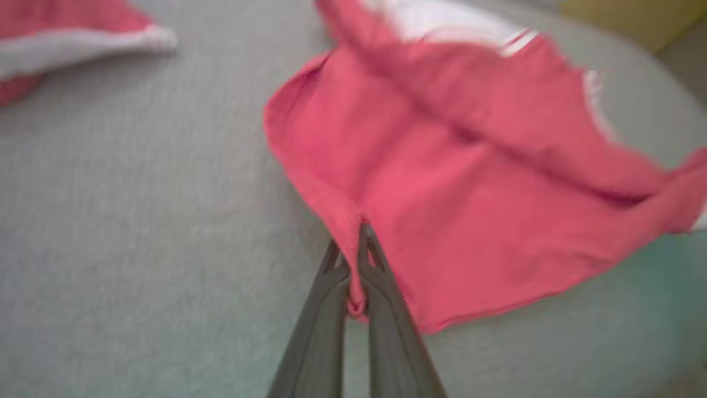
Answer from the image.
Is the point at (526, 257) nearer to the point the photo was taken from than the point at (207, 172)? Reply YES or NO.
NO.

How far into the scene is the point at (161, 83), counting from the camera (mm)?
156 mm.

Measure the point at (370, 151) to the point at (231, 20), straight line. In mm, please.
150 mm.

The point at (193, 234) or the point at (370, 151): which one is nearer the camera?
The point at (193, 234).

